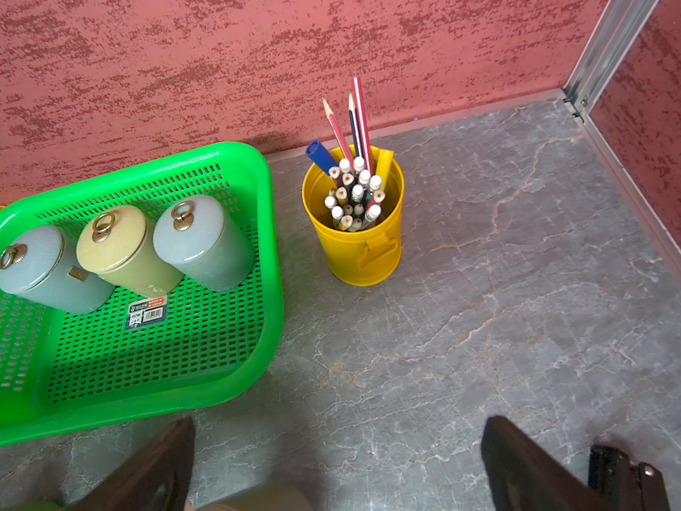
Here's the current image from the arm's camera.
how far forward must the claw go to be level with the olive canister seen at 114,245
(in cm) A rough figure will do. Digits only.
23

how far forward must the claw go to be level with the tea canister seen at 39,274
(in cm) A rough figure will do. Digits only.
23

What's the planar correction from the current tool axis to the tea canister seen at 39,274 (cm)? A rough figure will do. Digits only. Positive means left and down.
(32, 7)

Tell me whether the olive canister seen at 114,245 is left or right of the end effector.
left

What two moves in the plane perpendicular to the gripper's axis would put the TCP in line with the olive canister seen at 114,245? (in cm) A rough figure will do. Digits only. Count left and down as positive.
(23, 4)

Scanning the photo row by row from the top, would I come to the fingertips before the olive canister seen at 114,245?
no

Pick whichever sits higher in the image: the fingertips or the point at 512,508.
the fingertips

